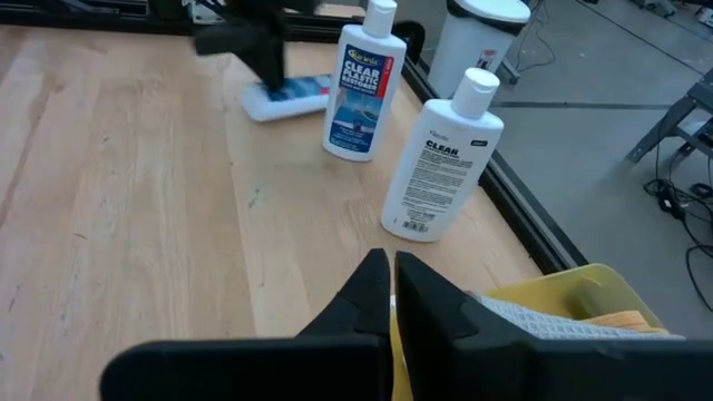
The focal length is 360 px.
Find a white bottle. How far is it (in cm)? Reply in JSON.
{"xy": [453, 139], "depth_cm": 28.9}
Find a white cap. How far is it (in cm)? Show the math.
Position in the image: (479, 85)
Edges: (463, 116), (486, 70)
Size in the image = sqrt((486 - 463)**2 + (116 - 70)**2) = 51 px
True size ~ 3.6 cm
Distance = focal length * true size / size in the image = 360 * 3.6 / 51 = 25.4 cm
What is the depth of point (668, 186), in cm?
210.8
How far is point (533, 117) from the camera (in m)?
2.452
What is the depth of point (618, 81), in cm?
311.3
